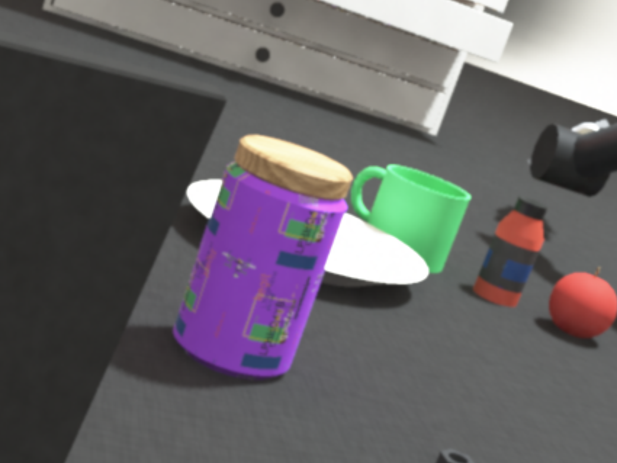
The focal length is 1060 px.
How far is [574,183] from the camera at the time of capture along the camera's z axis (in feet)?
4.061

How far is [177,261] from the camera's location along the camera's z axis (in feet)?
2.652

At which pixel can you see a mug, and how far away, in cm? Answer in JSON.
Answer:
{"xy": [414, 211], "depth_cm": 101.2}

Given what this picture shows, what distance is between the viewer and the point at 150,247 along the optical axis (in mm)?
324

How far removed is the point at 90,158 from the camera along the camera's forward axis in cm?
29.8

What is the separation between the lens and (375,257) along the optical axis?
98.1 cm

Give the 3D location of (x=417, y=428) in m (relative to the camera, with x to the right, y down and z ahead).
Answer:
(0.068, 0.123, 0.653)

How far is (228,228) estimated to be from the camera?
0.617 meters

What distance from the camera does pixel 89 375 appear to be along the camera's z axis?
344mm

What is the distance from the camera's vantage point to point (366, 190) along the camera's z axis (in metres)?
1.317
